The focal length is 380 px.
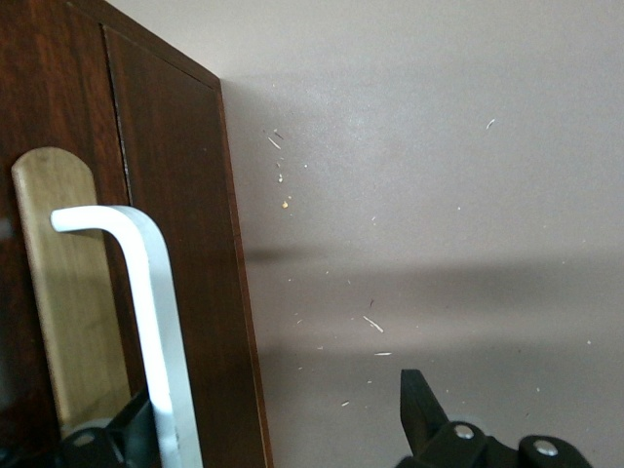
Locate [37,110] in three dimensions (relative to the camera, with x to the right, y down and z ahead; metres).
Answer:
(-0.092, -0.042, 0.125)

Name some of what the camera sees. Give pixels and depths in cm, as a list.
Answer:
- drawer handle (147, 323): 12.0 cm

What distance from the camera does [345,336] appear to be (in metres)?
0.266

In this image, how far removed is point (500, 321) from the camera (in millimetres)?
244

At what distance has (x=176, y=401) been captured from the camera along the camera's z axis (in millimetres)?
125

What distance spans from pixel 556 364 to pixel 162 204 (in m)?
0.255

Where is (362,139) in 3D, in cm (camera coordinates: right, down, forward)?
(3.1, -6.5, 25.0)

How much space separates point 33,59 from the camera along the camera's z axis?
125 millimetres

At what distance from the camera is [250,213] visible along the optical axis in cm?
27.1

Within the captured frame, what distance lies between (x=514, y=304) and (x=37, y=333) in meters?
0.248

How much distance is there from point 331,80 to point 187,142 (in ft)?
0.342

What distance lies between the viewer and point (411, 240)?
250 mm

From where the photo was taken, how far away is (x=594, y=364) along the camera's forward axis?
235 mm

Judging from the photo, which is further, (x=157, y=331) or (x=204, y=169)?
(x=204, y=169)

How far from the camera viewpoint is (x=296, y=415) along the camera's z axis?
0.280 metres

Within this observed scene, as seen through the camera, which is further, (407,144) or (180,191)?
(407,144)

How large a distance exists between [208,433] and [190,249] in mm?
102

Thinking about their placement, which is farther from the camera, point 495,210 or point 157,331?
point 495,210
